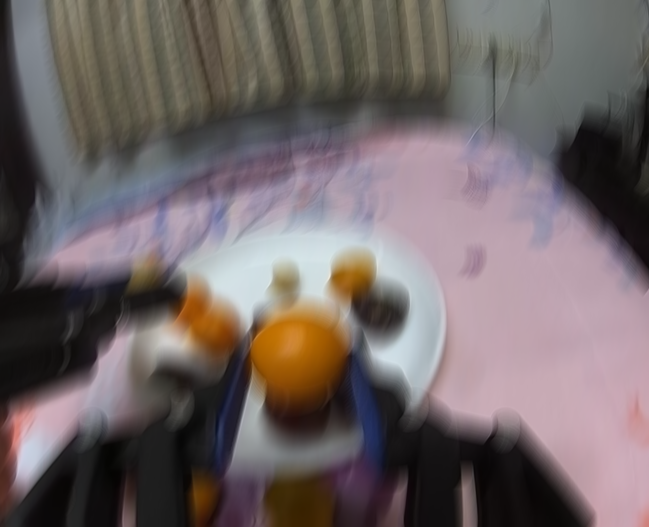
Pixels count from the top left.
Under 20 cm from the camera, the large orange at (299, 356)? Yes
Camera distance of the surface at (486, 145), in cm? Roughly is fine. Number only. 55
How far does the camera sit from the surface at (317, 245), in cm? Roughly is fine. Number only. 33
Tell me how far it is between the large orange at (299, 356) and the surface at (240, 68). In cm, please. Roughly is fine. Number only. 101
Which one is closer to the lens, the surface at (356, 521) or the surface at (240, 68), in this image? surface at (356, 521)
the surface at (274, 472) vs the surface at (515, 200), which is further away surface at (515, 200)
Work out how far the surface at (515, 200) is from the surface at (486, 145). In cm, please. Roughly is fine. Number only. 23
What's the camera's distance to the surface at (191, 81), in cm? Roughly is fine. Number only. 76
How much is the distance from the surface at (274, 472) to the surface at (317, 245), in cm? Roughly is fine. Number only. 23
